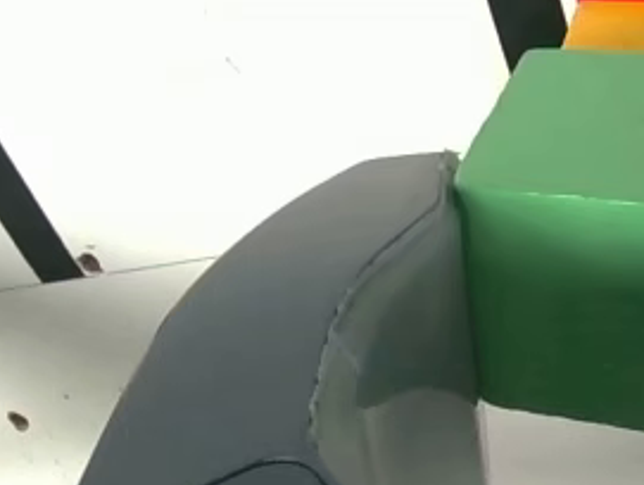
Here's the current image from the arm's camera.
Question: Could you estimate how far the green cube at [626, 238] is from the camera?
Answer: Close to 10.1 centimetres.

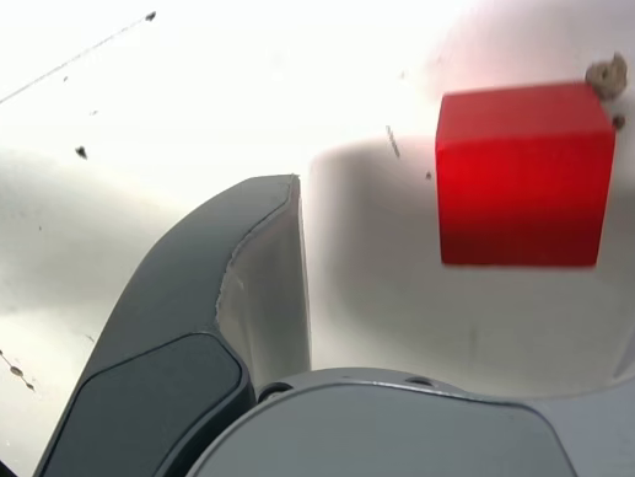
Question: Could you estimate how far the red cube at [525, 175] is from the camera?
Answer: Close to 11.6 centimetres.

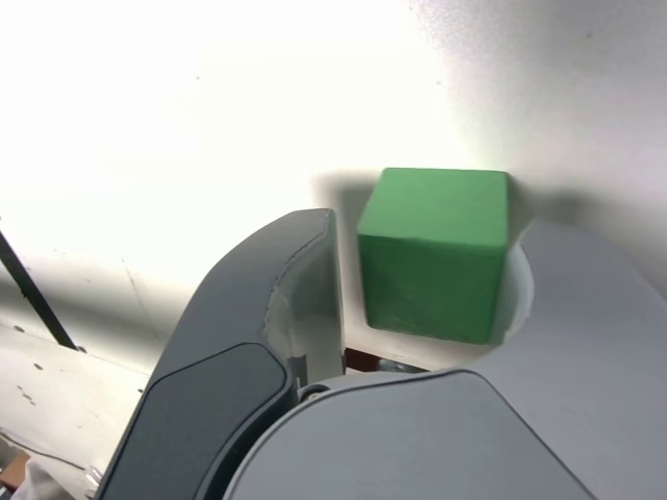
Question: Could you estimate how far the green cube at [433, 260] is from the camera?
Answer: Close to 10.5 centimetres.

